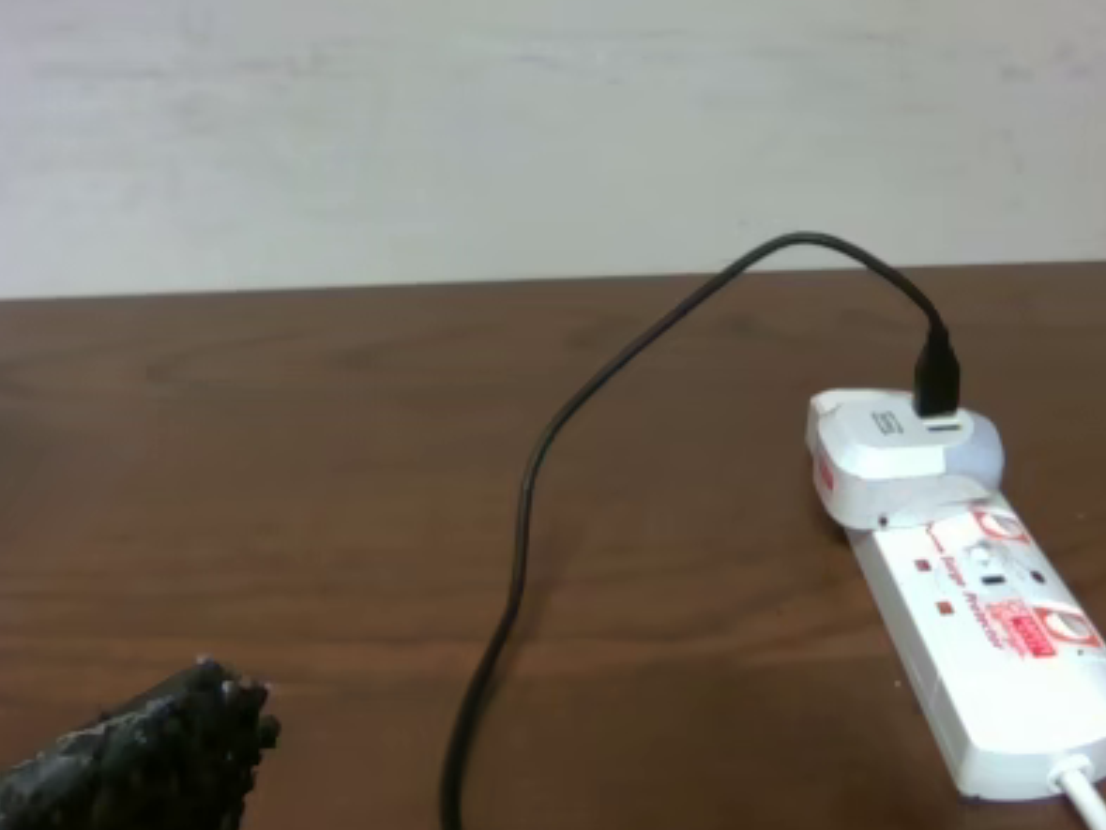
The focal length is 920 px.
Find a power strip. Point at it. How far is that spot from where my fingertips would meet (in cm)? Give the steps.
Where the fingertips would meet: at (676, 741), depth ~ 9.5 cm
Power strip: at (1034, 704), depth ~ 27.8 cm
Ahead = object depth - fingertip depth = 27.8 - 9.5 = 18.3 cm
Right of the fingertips ~ 10.9 cm
Down from the fingertips ~ 5.7 cm
Distance = sqrt(ahead**2 + right**2 + down**2) = sqrt(18.3**2 + 10.9**2 + 5.7**2) = 22.0 cm
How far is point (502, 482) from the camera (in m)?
0.421
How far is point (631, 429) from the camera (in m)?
0.460
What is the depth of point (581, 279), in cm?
62.3
